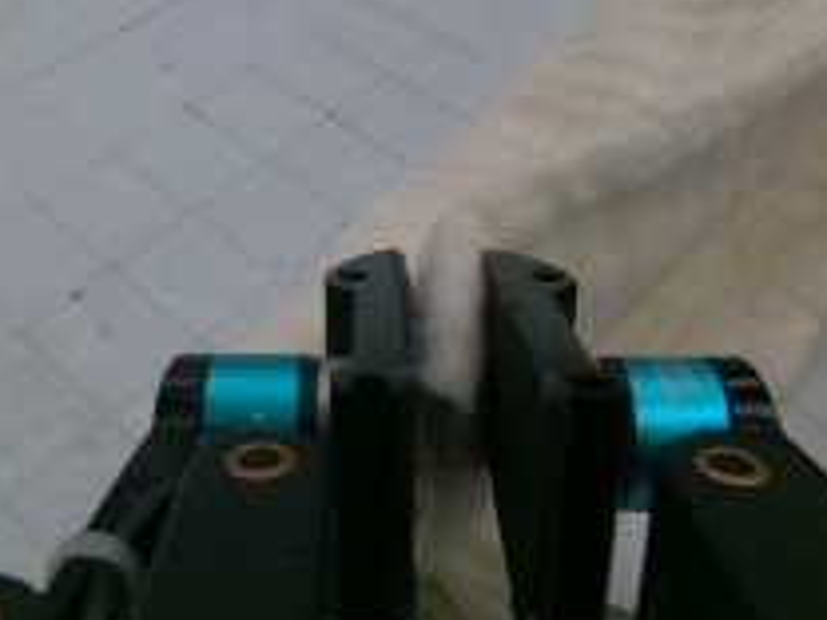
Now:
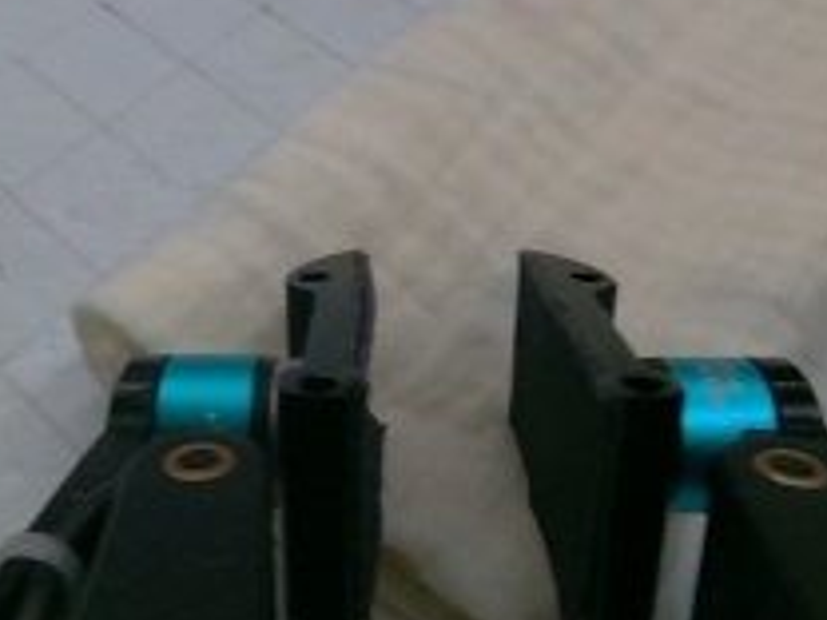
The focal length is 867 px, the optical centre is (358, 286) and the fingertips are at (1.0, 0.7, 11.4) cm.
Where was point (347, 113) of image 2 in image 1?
[406, 199]
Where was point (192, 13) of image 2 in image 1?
[267, 117]
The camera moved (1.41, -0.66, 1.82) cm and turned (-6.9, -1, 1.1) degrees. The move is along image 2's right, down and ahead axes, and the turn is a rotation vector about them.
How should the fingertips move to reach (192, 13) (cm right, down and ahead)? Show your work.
Same point in image 1: (267, 117)
Lens distortion: small
Corrected for the turn = (267, 117) rotated by (6.9, 1, -1.1) degrees = (275, 8)
Disparity in x = 275 − 192 = 83 px
Pixels from centre = 275 − 358 = -83 px
Depth = (focal length × move right − pixels from centre × move ahead) / disparity = (867 × 1.41 − (-83) × 1.82) / 83 = (1222.47 − (-151.06)) / 83 = 1373.53 / 83 = 16.5 cm
Right of the camera = (x − centre x) × depth / focal length = (192 − 358) × 16.5 / 867 = -3.2 cm
Down from the camera = (y − centre y) × depth / focal length = (13 − 286) × 16.5 / 867 = -5.2 cm
Offset = (right, down, depth) − fingertips = (-3.2, -5.2, 16.5) − (1.0, 0.7, 11.4) = (-4.2, -5.9, 5.1) cm
Between the fingers? no
